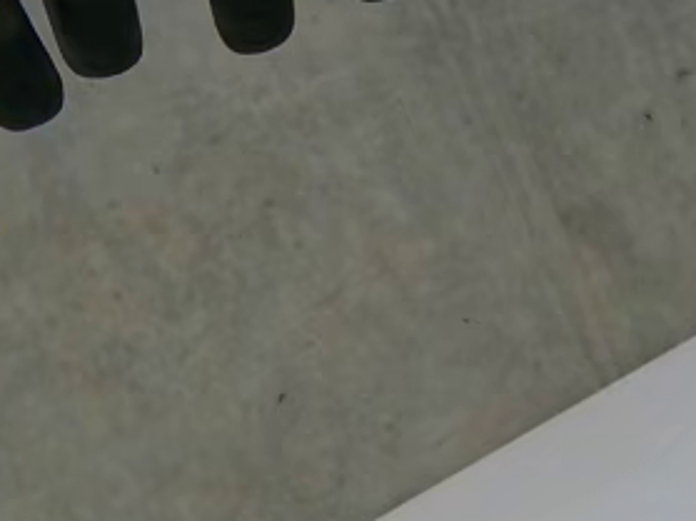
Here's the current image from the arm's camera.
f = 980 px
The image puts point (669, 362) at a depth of 640 millimetres.
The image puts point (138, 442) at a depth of 603 millimetres.
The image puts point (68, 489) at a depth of 595 millimetres.
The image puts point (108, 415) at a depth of 601 millimetres.
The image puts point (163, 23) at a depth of 612 millimetres.
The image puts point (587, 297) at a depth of 662 millimetres.
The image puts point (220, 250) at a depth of 616 millimetres.
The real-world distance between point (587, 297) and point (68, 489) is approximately 359 millimetres.
